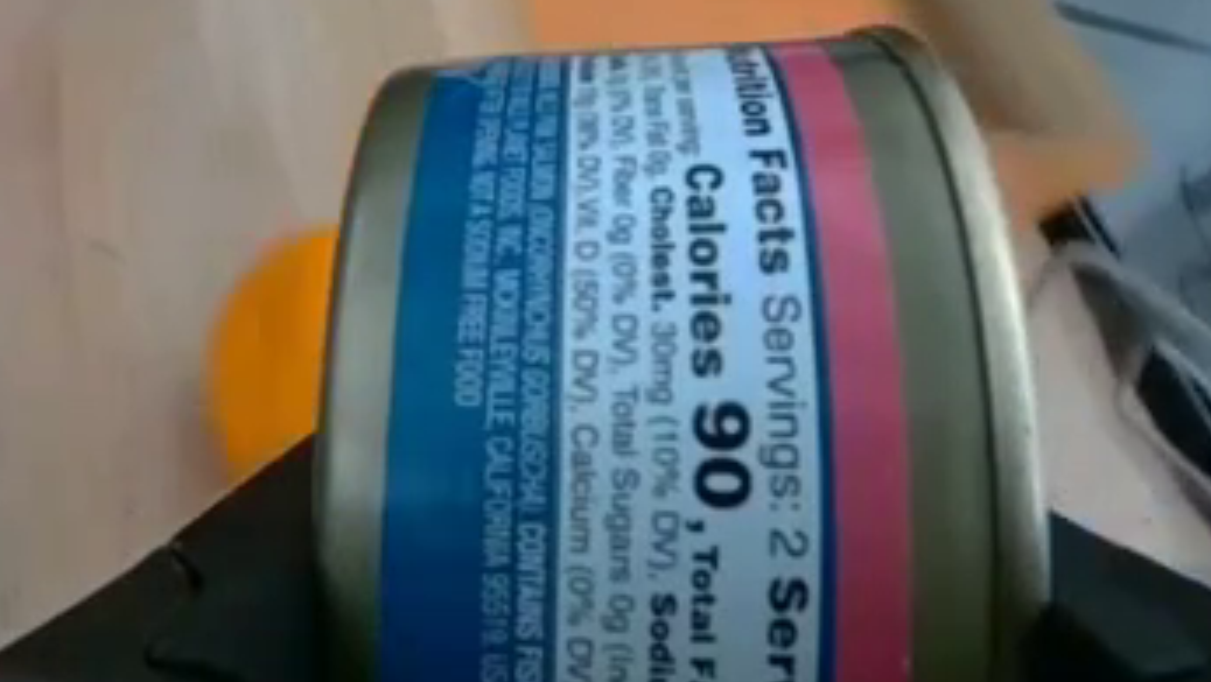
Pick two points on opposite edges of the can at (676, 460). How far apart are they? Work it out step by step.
Real size ≈ 4.5 cm
Edge pixels: (320, 472), (1034, 449)
Size in the image = √((1034 - 320)² + (472 - 449)²) = 714 px
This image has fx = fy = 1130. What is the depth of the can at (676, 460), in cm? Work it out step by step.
Distance from the camera = focal length · real size / size in the image = 1130 · 4.5 / 714 = 7.1 cm
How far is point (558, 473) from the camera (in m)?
0.071
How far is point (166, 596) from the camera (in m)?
0.067
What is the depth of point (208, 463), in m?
0.296
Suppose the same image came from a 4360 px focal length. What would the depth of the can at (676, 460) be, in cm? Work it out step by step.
Distance from the camera = focal length · real size / size in the image = 4360 · 4.5 / 714 = 27.5 cm
